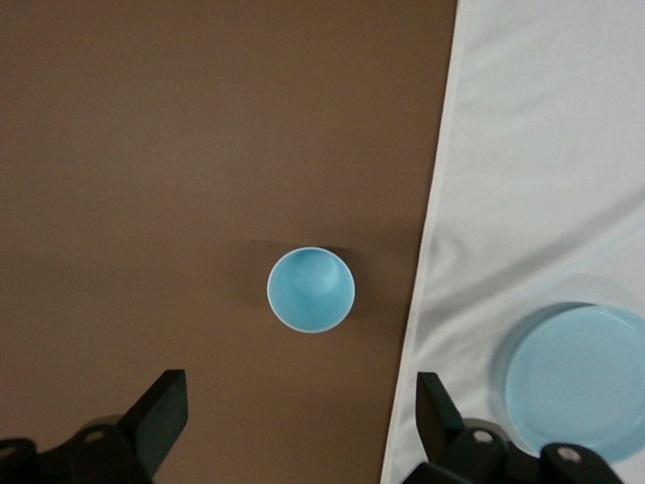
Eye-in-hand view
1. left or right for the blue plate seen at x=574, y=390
right
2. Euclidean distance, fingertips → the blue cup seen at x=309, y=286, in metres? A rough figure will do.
0.26m
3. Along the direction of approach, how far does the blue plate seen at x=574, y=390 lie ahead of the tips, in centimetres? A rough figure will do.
26cm
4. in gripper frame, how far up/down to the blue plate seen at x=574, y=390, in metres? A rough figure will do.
0.12m down
